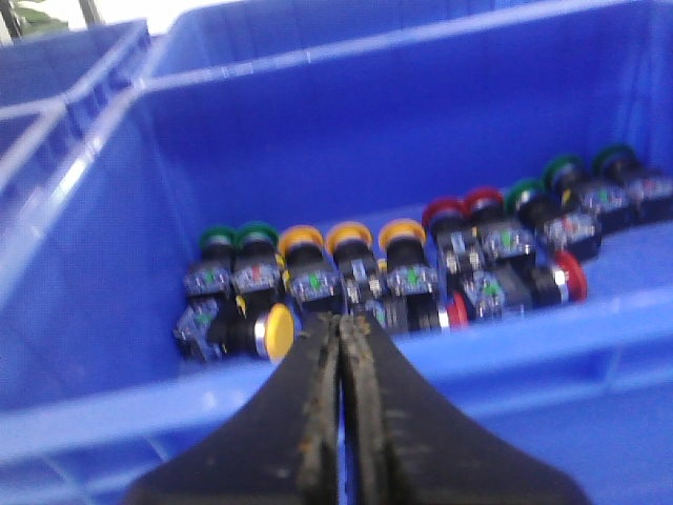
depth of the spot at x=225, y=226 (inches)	18.4
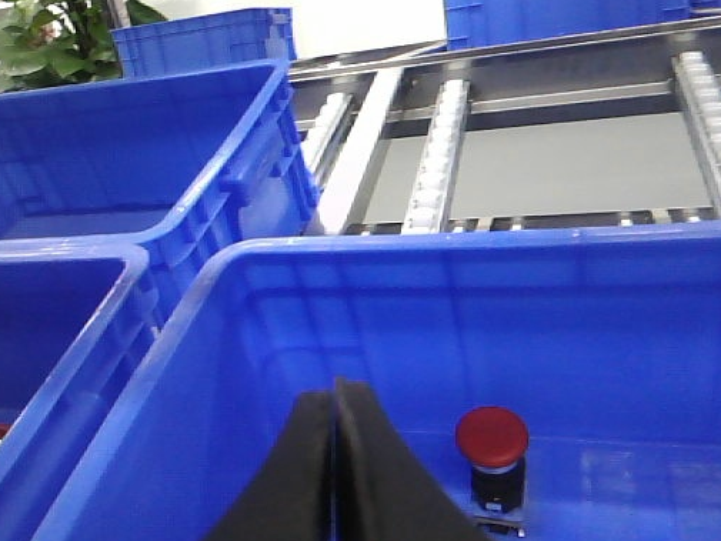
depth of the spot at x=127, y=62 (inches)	68.7
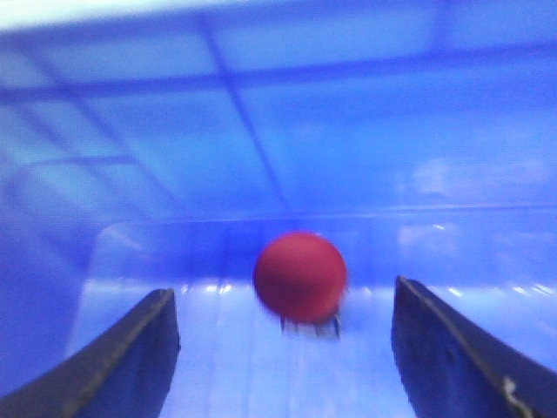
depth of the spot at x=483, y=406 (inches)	2.7
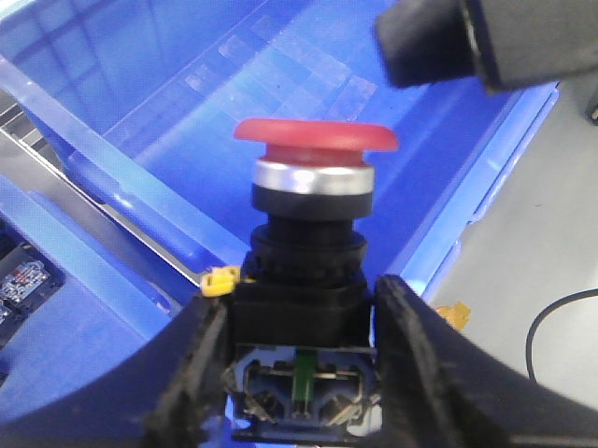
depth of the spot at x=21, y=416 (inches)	2.4
